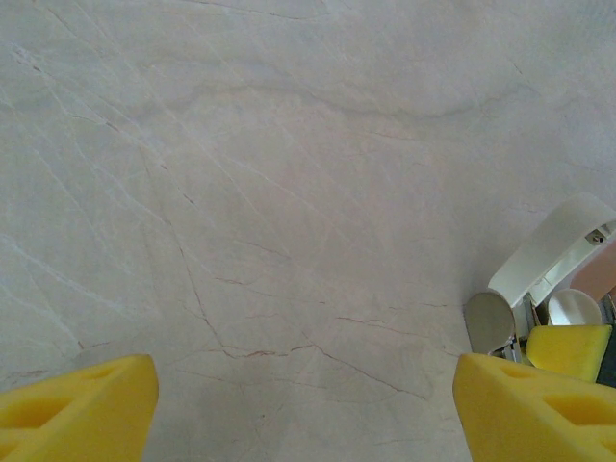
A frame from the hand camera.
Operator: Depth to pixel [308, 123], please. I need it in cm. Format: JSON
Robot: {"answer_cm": 18.2}
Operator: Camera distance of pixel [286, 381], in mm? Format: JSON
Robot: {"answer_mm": 143}
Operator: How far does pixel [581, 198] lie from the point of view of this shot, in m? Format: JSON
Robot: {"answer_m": 0.157}
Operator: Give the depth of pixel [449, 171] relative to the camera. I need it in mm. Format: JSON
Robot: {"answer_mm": 214}
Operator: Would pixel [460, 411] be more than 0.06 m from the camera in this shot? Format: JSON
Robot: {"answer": true}
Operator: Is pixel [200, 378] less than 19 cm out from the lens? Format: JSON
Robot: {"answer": true}
